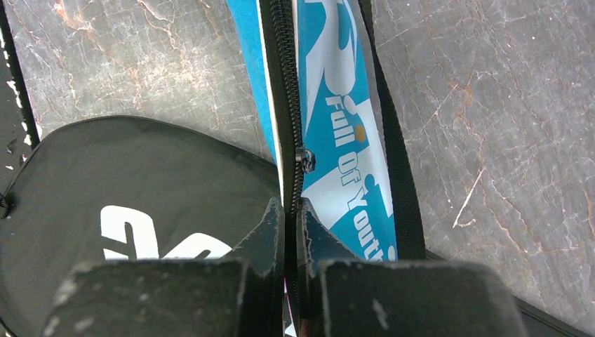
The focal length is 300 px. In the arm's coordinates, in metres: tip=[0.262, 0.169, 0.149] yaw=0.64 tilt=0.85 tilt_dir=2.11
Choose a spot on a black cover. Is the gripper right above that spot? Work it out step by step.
Black cover: pixel (139, 164)
Spot straight below the gripper: (279, 183)
Offset right in the image ≈ -0.116 m
Offset up in the image ≈ 0.017 m
Image right, in the arm's axes = (cos(yaw), sin(yaw)) = (cos(0.64), sin(0.64)) = (0.802, 0.597)
Image up, in the arm's axes = (-sin(yaw), cos(yaw)) = (-0.597, 0.802)
Move = offset right × image right + offset up × image up = -0.116 × (0.802, 0.597) + 0.017 × (-0.597, 0.802) = (-0.103, -0.056) m
Goal = tip + move = (0.262, 0.169) + (-0.103, -0.056) = (0.159, 0.113) m
Length of the move = √((-0.103)² + (-0.056)²) = 0.117 m
Lined up (within 0.02 m)? 0.117 ≥ 0.02, so no
